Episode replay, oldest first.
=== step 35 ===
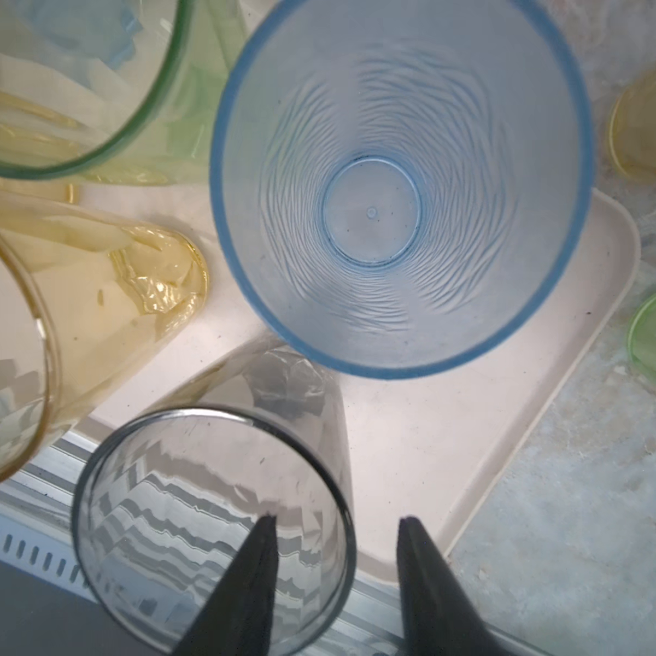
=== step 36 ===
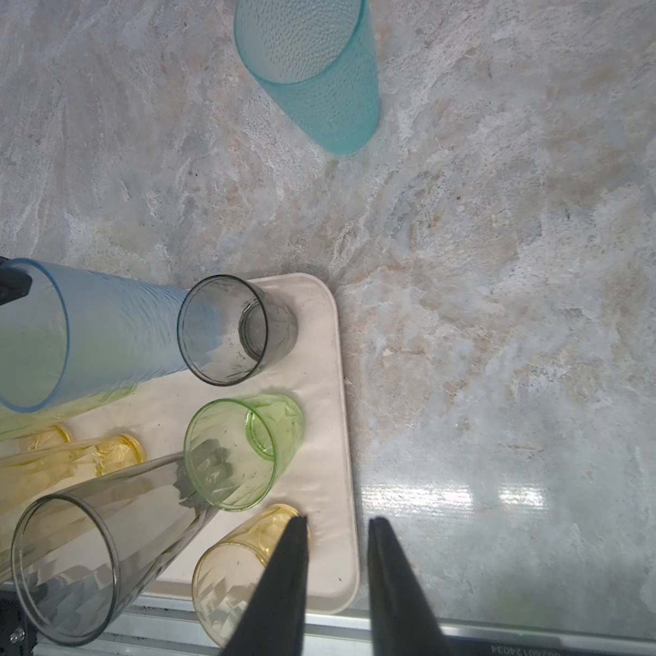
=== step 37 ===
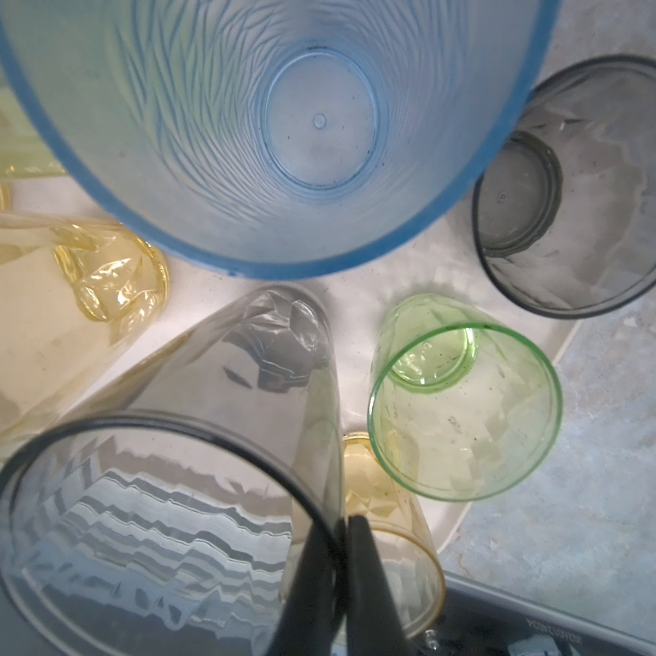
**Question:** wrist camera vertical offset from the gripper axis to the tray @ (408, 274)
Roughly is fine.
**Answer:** Up 2 cm

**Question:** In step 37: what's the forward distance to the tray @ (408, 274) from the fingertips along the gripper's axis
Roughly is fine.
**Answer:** 13 cm

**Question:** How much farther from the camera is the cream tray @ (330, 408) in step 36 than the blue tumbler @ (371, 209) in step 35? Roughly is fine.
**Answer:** 11 cm

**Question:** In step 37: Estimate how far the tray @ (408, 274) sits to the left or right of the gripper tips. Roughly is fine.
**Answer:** Right 3 cm

